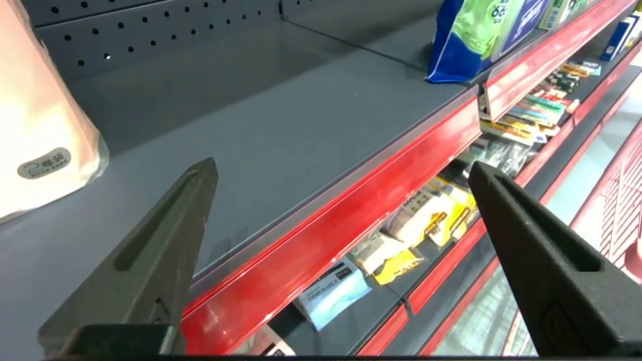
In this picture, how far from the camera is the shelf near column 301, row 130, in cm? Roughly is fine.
27 cm
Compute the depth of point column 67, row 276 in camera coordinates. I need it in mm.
186 mm
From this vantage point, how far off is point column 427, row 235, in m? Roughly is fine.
0.69 m
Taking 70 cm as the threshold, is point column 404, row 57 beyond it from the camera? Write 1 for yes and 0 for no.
0
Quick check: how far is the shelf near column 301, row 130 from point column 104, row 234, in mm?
155 mm
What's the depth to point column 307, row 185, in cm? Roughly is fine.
22 cm
